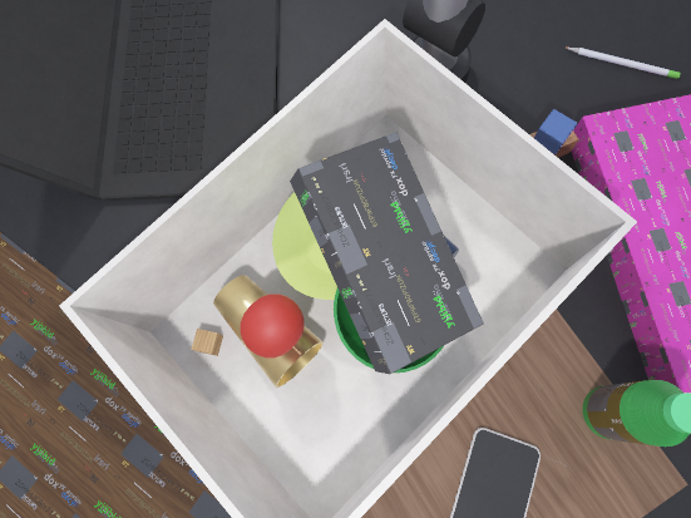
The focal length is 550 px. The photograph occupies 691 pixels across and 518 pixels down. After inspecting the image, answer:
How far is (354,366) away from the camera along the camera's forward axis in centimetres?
61.4

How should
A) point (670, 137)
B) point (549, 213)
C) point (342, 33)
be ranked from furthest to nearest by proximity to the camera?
point (342, 33) > point (670, 137) > point (549, 213)

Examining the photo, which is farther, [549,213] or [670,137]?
[670,137]

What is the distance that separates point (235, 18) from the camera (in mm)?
739

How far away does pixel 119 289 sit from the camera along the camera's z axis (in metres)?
0.524

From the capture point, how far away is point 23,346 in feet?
4.687

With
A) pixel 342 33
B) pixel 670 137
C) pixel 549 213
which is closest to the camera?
pixel 549 213

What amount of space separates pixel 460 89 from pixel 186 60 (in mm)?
397

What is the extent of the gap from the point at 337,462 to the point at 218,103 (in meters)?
0.457

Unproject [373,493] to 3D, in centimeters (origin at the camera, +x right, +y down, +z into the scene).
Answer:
(2.1, 17.8, 42.3)

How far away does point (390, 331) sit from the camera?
44.9 cm

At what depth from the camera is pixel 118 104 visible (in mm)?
717

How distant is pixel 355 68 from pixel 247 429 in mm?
397

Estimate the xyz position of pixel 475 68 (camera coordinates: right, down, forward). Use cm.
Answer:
(16.8, -24.6, 70.4)

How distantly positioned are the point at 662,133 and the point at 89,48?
694 mm

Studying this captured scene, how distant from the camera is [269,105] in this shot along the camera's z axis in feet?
2.294

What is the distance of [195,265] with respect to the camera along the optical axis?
0.603m

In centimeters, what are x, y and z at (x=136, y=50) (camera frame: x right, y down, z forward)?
(-27.9, -27.7, 73.6)

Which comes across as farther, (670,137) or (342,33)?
(342,33)

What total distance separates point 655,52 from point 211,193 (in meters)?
0.583

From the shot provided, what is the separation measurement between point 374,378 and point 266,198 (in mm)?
231

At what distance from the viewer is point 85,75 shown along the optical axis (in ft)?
2.270
